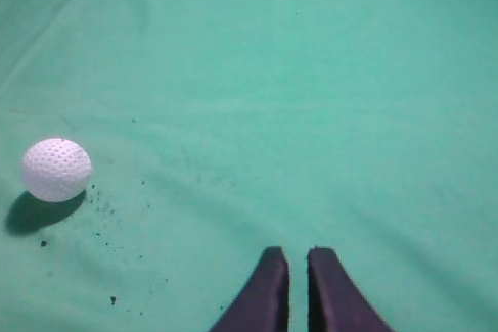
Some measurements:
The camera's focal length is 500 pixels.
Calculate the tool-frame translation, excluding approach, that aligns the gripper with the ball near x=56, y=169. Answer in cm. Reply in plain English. The alignment correction needed for the ball near x=56, y=169 in the end effector's frame is 13 cm left and 6 cm down.
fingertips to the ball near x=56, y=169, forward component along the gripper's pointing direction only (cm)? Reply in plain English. In the gripper's forward direction, the gap from the tips to the ball near x=56, y=169 measures 16 cm.
